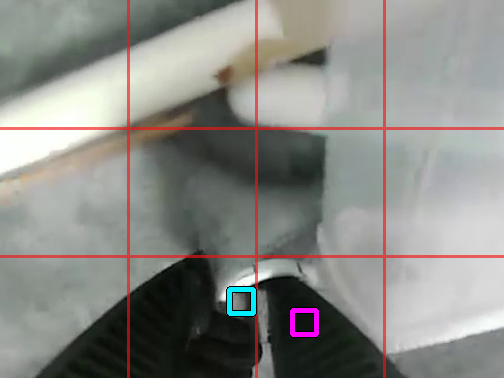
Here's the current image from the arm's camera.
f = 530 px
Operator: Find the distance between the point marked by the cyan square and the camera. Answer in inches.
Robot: 4.9 in
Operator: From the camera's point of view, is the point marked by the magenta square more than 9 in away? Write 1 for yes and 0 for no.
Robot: 0
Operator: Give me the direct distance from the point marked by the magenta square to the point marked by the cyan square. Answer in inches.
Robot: 0.9 in
